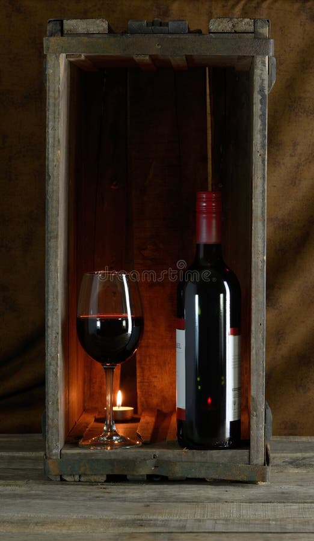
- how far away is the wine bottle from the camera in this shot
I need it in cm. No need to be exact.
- 122 cm
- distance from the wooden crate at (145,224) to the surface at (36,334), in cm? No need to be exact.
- 24 cm
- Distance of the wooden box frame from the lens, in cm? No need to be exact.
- 120 cm
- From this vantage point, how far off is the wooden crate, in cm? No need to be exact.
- 143 cm
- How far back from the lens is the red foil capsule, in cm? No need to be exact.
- 124 cm
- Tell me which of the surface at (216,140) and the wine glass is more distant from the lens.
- the surface at (216,140)
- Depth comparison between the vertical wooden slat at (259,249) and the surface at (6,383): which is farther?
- the surface at (6,383)
